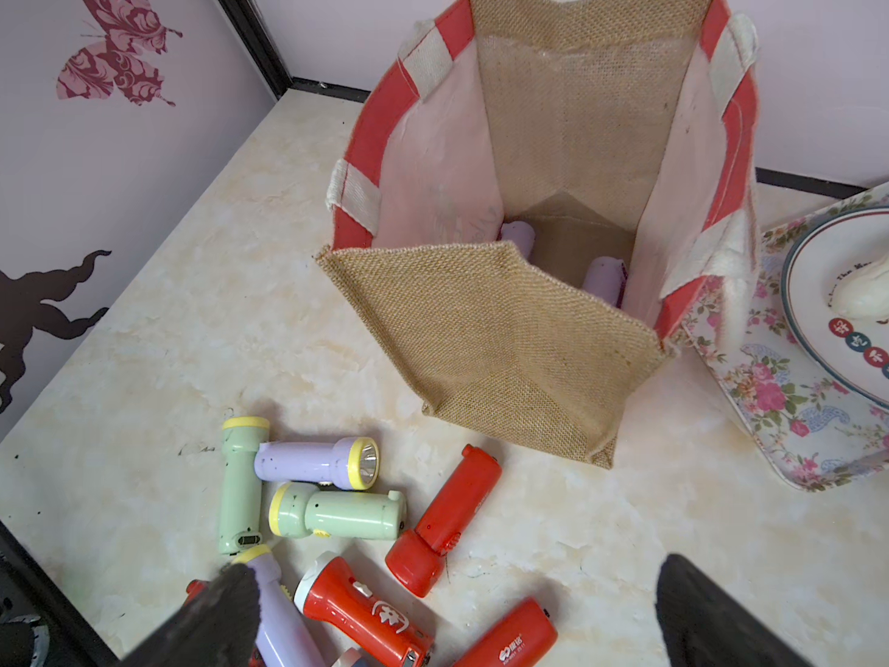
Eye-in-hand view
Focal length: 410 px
[request] How far should I advance the hand so its fingertips are level with the bag at (x=571, y=117), in inches? Answer in JSON.
[reply] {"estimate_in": 12.6}
[request] Along the line the hand is pointing, how far ahead of the fingertips does the floral tray at (x=827, y=437) lie, in inches? Answer in JSON.
[reply] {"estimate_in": 8.6}
[request] Tell me whether the red flashlight at (x=417, y=554) is left or right of the end effector. Answer in JSON.
[reply] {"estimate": "left"}
[request] Does the bag at (x=571, y=117) lie on the left-hand or right-hand side of the gripper? Answer in JSON.
[reply] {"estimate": "right"}
[request] How big is the sideways gap from the hand to the floral tray at (x=827, y=437), and which way, in inches? Answer in JSON. Use signs: + is right.
[reply] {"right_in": 12.2}
[request] Vertical offset of the bag at (x=571, y=117) w.r.t. gripper axis, tool frame. In inches, please. Answer in JSON. Use signs: + is down.
[reply] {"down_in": -3.9}
